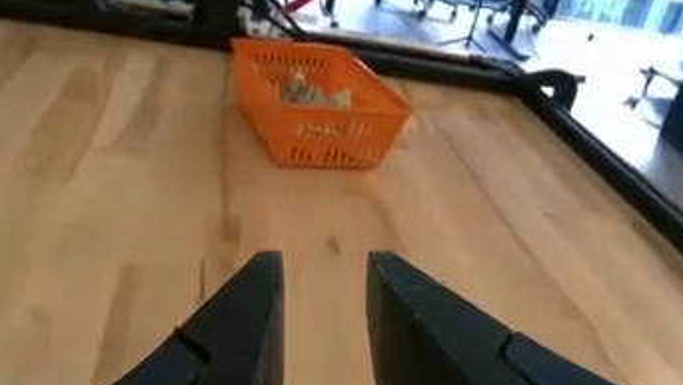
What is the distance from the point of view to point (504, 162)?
1.979 ft

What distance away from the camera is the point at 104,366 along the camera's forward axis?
0.932ft

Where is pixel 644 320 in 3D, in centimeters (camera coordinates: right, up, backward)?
(18.5, -7.9, -42.3)

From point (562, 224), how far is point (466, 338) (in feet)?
1.515

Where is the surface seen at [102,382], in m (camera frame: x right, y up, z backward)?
(-0.104, -0.082, -0.276)

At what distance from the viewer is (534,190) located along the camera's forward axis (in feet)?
1.845

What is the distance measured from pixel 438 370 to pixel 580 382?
16mm

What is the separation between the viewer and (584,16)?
4.287 m

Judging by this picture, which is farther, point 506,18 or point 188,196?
point 506,18

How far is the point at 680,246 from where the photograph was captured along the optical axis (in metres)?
0.518

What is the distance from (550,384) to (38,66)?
1.950 feet

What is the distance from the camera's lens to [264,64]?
582mm

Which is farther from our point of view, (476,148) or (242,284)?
(476,148)

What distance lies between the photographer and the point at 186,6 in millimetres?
749

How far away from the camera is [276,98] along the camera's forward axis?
1.545 ft

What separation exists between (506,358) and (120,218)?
0.348 metres

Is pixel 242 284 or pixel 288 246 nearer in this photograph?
pixel 242 284
